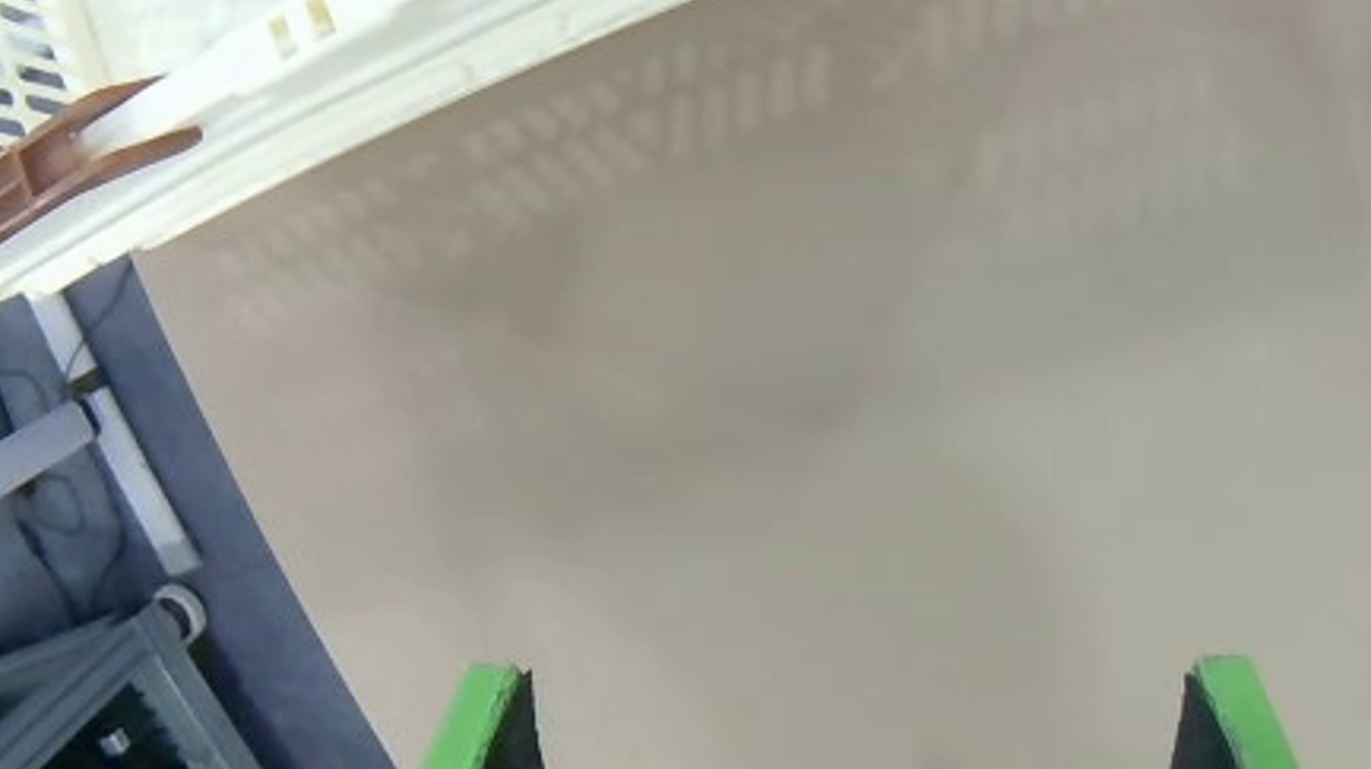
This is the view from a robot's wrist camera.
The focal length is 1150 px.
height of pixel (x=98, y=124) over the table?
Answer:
19.9 cm
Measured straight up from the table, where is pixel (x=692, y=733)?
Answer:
0.0 cm
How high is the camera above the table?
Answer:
35.7 cm
